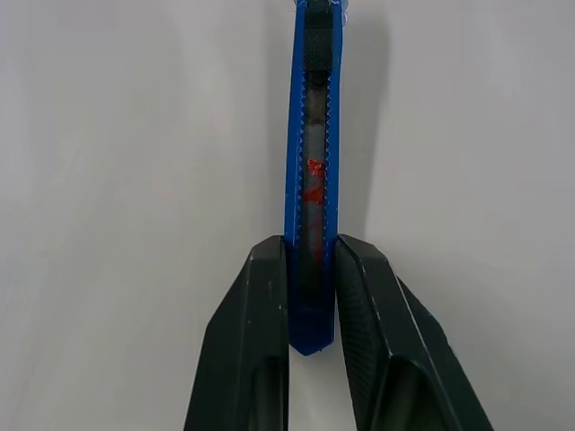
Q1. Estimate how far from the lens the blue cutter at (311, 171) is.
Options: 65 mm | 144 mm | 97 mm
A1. 97 mm

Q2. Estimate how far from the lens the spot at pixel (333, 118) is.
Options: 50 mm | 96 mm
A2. 96 mm

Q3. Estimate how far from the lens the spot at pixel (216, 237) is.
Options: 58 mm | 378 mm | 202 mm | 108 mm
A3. 108 mm

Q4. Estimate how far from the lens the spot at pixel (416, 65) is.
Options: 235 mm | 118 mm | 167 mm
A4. 118 mm

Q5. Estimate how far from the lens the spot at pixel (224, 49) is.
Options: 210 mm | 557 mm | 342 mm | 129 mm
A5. 129 mm

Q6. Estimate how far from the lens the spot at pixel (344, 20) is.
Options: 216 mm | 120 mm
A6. 120 mm

